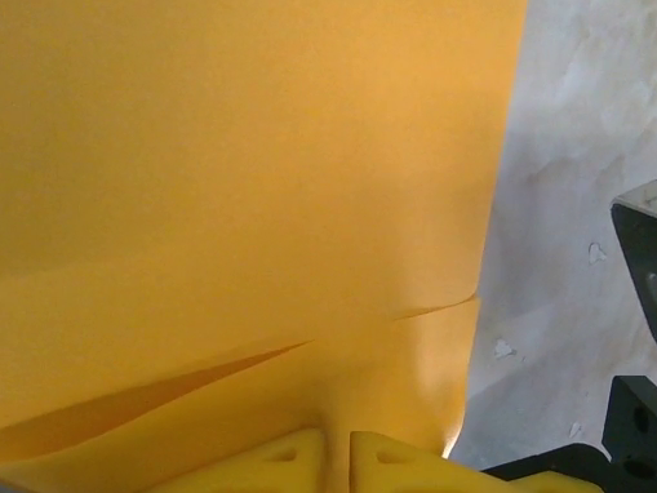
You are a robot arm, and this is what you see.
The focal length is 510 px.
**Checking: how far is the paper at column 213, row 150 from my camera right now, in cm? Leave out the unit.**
6.5

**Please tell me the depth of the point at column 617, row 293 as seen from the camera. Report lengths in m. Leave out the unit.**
0.181

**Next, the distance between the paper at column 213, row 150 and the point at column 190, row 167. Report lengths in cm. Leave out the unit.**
0.4

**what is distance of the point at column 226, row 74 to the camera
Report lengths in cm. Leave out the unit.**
6.5

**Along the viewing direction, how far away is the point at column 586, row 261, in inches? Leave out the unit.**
6.1

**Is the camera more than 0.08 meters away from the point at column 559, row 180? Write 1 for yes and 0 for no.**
1

